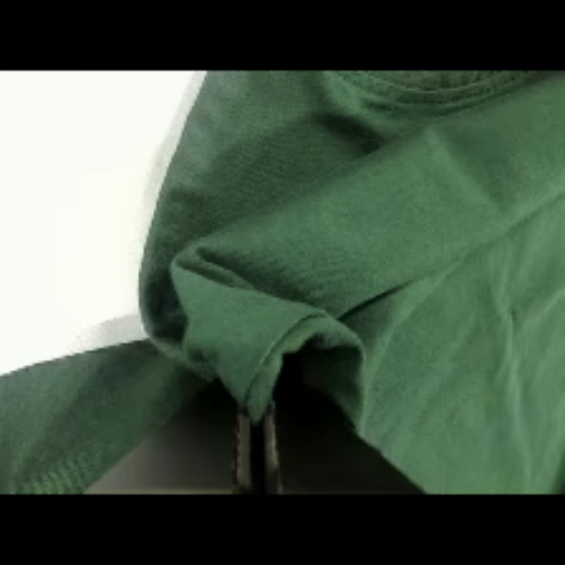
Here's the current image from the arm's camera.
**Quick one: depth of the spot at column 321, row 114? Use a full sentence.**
The range from the camera to the spot at column 321, row 114 is 18.7 centimetres.

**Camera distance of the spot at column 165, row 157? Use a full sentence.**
The camera sees the spot at column 165, row 157 at a depth of 18.0 centimetres.

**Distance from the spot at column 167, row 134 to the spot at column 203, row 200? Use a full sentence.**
Taking depth into account, the spot at column 203, row 200 and the spot at column 167, row 134 are 2.3 centimetres apart.

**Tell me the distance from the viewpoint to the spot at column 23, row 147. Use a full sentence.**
The z-distance from the camera to the spot at column 23, row 147 is 15.9 centimetres.

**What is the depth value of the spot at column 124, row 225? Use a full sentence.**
From the look of it, the spot at column 124, row 225 is 18.0 centimetres from the camera.

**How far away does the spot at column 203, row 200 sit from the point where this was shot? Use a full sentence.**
The camera sees the spot at column 203, row 200 at a depth of 17.4 centimetres.

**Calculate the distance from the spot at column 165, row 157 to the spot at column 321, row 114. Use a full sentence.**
The spot at column 165, row 157 and the spot at column 321, row 114 sit about 5.0 centimetres from each other.

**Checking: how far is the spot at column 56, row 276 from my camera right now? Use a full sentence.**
The image puts the spot at column 56, row 276 at a depth of 17.5 centimetres.

